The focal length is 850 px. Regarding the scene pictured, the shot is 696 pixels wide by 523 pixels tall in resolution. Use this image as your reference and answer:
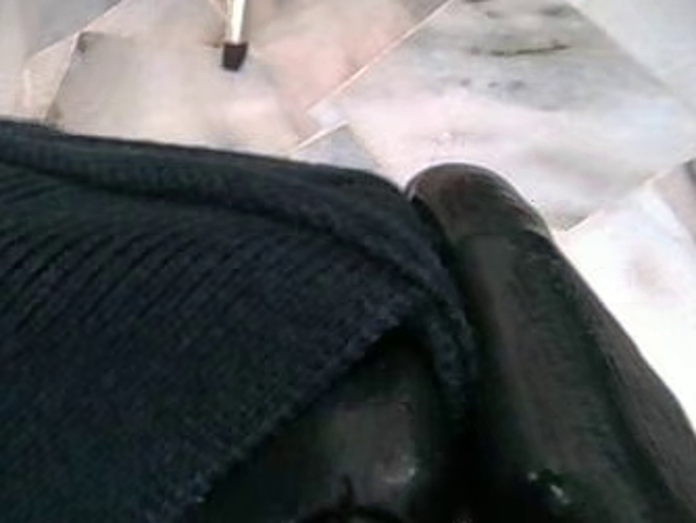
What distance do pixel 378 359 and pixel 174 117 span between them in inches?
37.37

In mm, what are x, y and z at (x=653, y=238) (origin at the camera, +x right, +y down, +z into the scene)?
(304, -23, 879)

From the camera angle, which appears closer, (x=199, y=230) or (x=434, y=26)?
(x=199, y=230)

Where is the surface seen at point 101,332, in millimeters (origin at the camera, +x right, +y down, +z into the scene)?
(-18, 5, 59)

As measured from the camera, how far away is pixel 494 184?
0.289 feet

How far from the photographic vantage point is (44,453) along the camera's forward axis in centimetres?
6.0

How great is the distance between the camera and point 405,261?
0.062 m

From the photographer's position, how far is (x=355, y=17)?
1.027 metres

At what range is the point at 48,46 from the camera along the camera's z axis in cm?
103.4

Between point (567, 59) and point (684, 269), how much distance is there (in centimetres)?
27.7

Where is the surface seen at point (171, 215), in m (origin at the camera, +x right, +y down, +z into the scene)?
(-0.013, -0.003, 0.062)

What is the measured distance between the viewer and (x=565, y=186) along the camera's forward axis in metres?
0.908

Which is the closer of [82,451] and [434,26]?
[82,451]

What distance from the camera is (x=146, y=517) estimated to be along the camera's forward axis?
60 mm

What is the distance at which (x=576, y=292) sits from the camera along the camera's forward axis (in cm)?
7.0

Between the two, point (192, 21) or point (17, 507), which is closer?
point (17, 507)

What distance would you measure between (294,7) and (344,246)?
103.2 cm

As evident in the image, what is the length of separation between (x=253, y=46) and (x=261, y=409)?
1.001 m

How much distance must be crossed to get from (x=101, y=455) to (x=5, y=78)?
1.067 metres

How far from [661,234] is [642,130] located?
125 millimetres

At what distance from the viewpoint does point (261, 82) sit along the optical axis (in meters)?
0.989
